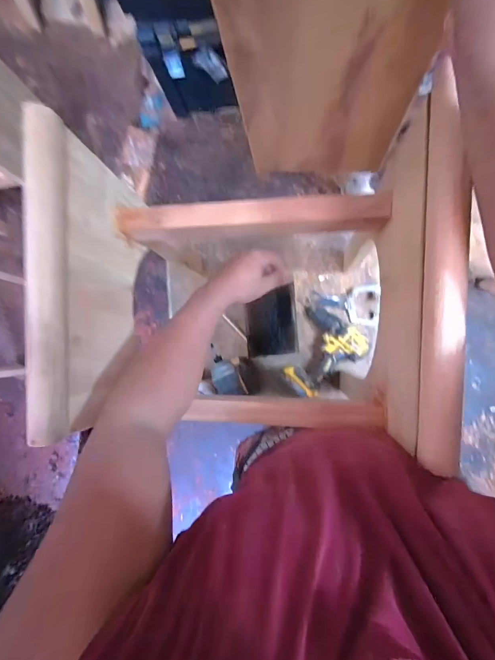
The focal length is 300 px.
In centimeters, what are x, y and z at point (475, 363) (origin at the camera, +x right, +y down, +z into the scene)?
(92.9, 15.1, 124.4)

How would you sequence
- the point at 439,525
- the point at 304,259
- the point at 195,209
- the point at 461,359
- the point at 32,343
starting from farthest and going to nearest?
the point at 304,259 → the point at 195,209 → the point at 32,343 → the point at 461,359 → the point at 439,525

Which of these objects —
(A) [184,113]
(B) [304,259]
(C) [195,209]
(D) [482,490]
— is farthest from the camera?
(A) [184,113]

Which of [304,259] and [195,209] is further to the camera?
[304,259]

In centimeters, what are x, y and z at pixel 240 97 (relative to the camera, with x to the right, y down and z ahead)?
(-0.9, -26.2, 38.0)

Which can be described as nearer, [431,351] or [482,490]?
[431,351]

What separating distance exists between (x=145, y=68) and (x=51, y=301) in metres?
1.668

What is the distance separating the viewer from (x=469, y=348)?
4.167 feet

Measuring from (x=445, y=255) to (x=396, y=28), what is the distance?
0.190 metres

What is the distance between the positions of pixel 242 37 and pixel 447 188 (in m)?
0.231

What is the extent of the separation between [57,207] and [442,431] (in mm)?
478

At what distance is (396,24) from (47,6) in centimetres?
202.1

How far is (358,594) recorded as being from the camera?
0.501ft

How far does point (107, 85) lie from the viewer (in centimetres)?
160.4

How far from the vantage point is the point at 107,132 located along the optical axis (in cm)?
146.5

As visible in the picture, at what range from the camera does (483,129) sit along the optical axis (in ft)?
0.800

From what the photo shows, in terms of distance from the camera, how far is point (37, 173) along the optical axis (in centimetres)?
35.5

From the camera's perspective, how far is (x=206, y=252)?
89.0 cm

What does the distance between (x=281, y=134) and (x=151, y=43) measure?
3.549ft

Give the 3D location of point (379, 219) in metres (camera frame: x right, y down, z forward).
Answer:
(0.183, -0.150, 0.446)

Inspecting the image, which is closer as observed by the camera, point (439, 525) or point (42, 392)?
point (439, 525)

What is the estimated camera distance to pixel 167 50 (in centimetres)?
118.2

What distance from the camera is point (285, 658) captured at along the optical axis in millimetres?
127
